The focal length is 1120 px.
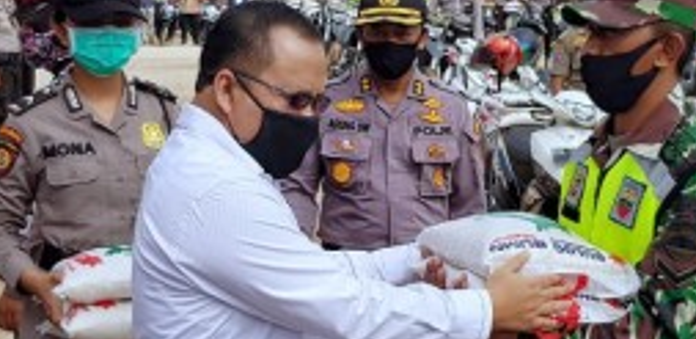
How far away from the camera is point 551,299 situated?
7.32 ft

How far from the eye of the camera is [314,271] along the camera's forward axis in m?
2.12

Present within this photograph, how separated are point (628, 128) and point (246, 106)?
2.88 feet

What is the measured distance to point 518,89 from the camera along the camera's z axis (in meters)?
8.12

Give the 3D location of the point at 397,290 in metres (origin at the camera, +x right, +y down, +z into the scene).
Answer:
(0.10, 0.24, 2.22)

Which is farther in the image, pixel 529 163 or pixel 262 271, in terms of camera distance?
pixel 529 163

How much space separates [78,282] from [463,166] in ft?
5.38

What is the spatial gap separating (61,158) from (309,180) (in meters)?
1.11

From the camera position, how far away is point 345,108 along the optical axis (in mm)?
4160

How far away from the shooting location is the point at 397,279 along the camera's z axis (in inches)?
108

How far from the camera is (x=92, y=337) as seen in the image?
3.09 meters

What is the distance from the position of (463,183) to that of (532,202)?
24.1 inches

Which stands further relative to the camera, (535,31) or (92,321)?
(535,31)

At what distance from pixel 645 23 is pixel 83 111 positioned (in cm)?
179

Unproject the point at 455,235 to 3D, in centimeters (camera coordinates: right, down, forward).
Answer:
(25, 15, 255)

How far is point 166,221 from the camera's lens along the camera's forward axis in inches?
86.8

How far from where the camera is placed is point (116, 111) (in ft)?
11.6

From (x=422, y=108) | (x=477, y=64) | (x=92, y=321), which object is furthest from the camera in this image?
(x=477, y=64)

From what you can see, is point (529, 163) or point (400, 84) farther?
point (529, 163)

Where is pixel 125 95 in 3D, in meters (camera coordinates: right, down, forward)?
(-0.71, -0.24, 3.61)

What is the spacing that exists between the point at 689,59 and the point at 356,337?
1035 mm

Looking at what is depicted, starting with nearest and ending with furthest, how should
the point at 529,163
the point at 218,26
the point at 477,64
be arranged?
the point at 218,26
the point at 529,163
the point at 477,64

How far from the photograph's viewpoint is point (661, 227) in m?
2.33
